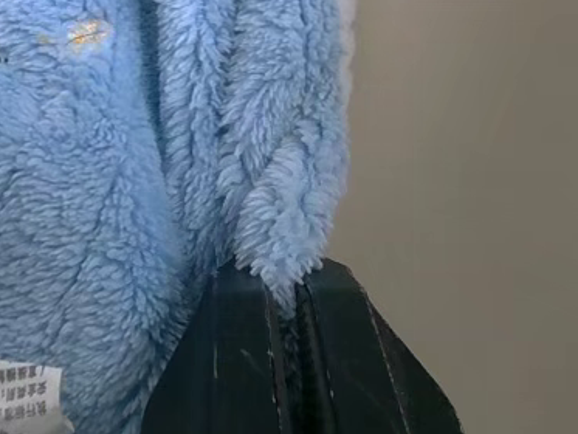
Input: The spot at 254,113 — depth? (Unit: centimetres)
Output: Looks like 9.0 cm.
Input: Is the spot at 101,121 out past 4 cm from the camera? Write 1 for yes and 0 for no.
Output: 1
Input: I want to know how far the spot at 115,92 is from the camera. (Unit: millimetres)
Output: Roughly 88 mm from the viewpoint.
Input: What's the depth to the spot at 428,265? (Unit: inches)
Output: About 3.7 in from the camera.
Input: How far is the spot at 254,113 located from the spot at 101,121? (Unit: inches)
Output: Roughly 0.9 in in a straight line.
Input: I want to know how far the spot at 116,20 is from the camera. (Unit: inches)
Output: About 3.6 in.
